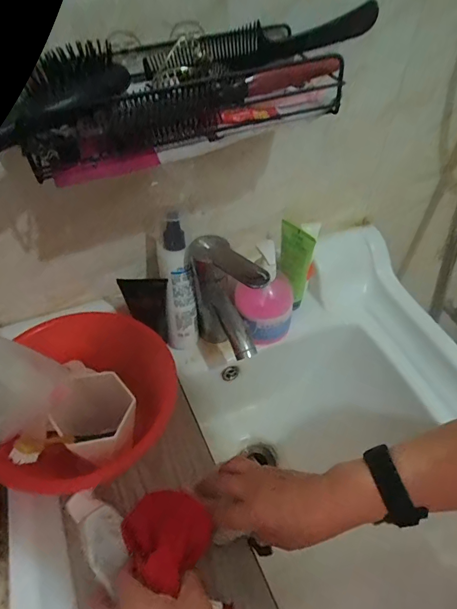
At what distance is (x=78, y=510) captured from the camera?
0.40 metres

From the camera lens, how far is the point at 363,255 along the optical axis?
23.46 inches

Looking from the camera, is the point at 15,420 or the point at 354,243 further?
the point at 354,243

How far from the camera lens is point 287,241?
53.6cm

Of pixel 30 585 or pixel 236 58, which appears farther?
pixel 30 585

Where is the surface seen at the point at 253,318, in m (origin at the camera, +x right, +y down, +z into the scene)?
(0.035, 0.019, 0.539)

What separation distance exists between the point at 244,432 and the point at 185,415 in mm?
168

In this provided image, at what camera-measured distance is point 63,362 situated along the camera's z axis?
0.52 metres

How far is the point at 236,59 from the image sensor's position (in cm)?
35.3

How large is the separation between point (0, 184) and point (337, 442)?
0.54m

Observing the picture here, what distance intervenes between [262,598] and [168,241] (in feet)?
1.30

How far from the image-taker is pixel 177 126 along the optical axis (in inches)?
12.66

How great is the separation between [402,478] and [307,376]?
0.26 m

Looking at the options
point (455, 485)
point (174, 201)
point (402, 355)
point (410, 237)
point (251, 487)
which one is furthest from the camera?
point (410, 237)

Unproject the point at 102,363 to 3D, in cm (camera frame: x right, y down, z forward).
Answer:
(-16.7, 7.8, 51.5)

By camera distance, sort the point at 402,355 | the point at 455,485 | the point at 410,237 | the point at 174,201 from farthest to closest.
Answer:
the point at 410,237, the point at 402,355, the point at 174,201, the point at 455,485

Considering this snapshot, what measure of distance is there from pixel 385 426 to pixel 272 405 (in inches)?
6.59

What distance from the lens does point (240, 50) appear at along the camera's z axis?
349 millimetres

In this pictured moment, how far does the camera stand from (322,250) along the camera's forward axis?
59.6cm

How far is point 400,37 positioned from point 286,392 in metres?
0.46

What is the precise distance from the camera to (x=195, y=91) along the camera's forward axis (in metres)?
0.31

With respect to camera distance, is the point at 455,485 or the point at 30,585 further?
the point at 30,585

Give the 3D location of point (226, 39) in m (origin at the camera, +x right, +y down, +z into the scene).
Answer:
(-0.002, -0.229, 0.339)
